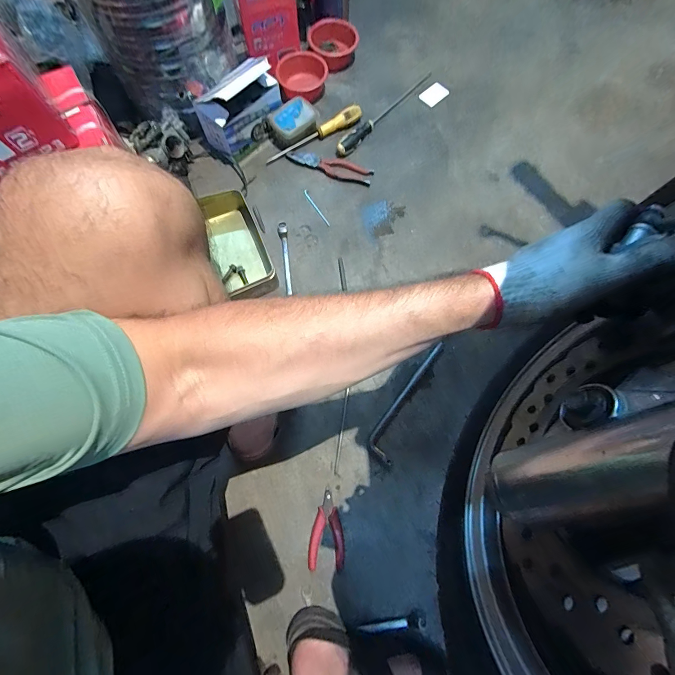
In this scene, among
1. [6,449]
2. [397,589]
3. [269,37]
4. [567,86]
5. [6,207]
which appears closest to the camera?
[6,449]

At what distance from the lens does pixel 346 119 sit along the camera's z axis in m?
0.810

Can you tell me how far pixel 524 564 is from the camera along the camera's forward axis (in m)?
0.241

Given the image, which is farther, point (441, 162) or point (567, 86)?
point (567, 86)

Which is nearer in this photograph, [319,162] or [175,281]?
[175,281]

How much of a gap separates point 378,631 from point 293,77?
116.4cm

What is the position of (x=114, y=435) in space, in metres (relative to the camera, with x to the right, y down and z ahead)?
(-0.128, 0.056, 0.197)

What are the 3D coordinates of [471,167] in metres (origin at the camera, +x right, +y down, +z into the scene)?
(0.312, -0.396, 0.800)

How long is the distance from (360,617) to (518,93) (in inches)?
47.21

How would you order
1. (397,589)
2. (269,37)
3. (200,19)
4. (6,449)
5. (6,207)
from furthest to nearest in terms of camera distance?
(269,37) → (200,19) → (397,589) → (6,207) → (6,449)

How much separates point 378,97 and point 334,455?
85.8cm

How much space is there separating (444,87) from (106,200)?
974 mm

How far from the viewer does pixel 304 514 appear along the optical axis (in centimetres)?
59.4

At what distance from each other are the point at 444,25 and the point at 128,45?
80.6 cm

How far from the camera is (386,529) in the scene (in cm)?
57.8

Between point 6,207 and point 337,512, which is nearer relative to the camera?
point 6,207

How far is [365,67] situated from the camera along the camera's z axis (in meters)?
0.892

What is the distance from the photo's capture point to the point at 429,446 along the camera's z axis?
610 millimetres

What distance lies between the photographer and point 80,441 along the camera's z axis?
18.2 centimetres

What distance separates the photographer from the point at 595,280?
9.13 inches

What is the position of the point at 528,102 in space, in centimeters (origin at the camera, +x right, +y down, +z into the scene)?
(48.7, -60.0, 87.4)

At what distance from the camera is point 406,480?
597mm

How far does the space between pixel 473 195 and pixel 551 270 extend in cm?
61.1
